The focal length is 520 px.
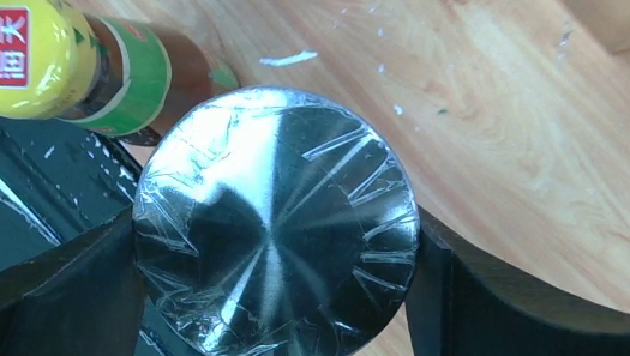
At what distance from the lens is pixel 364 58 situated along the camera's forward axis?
0.993 feet

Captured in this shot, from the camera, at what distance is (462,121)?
0.305 metres

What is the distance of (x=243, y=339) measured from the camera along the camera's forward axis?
0.124 metres

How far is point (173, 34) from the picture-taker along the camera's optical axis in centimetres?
20.4

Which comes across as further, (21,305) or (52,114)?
(52,114)

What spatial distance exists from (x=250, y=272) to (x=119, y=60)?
7.5cm

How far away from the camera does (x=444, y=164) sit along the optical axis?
1.009ft

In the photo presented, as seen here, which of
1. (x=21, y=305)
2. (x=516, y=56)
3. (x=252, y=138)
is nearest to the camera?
(x=21, y=305)

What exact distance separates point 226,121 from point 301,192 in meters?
0.024

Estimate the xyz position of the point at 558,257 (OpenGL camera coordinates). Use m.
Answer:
(0.143, -0.046, -0.311)

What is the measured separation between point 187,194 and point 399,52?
0.699ft

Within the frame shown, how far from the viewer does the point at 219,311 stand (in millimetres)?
123

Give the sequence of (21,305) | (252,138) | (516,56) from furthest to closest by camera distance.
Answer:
(516,56) > (252,138) > (21,305)

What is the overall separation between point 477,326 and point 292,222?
0.047 metres

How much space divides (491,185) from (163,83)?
0.681 ft

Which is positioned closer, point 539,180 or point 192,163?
point 192,163

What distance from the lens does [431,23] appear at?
0.983 ft

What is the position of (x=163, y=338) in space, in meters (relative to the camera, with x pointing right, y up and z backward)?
(-0.094, -0.099, -0.322)

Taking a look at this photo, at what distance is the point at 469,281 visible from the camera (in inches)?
3.57

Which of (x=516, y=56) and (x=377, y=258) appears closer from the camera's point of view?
(x=377, y=258)

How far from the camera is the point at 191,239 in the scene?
0.121 meters

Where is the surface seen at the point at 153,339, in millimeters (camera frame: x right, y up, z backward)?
(-100, -100, -320)

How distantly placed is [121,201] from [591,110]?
0.285 meters
